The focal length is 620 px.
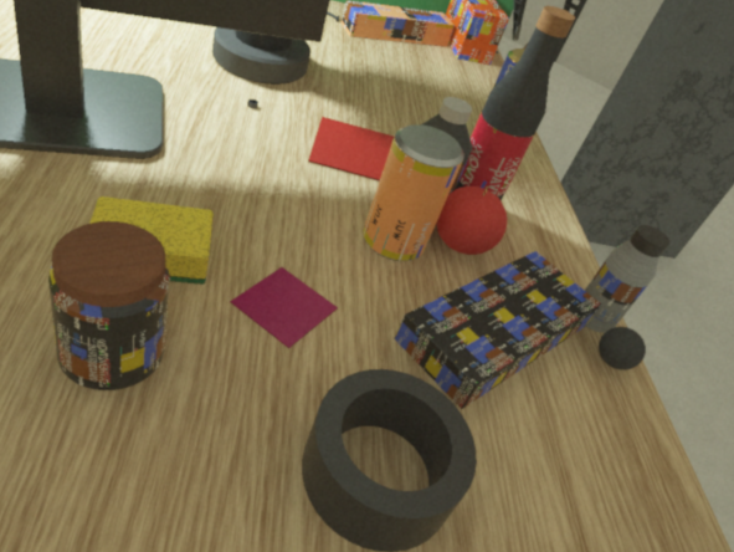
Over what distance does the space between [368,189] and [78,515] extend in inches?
17.55

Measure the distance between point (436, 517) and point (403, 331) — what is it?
17.7 centimetres

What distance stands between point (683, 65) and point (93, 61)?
1707 millimetres

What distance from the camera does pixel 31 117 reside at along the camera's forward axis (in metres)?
0.617

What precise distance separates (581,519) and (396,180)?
0.310 metres

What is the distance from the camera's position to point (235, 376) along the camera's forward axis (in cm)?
46.9

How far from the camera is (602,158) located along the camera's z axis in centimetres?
204.6

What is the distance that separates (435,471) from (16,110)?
21.46 inches

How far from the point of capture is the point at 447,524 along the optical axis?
0.429m

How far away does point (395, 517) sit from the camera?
37.1 cm

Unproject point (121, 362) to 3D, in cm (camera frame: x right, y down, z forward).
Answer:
(-16.5, 5.8, 40.8)

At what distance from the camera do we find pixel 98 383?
418 mm

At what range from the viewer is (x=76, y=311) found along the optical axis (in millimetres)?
372

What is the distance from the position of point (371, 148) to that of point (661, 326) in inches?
63.81

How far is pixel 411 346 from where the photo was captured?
20.68 inches

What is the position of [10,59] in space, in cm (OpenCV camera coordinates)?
(-41.0, -24.9, 68.5)

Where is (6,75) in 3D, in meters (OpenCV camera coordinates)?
(-0.399, -0.222, 0.660)

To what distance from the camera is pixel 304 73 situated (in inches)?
33.68
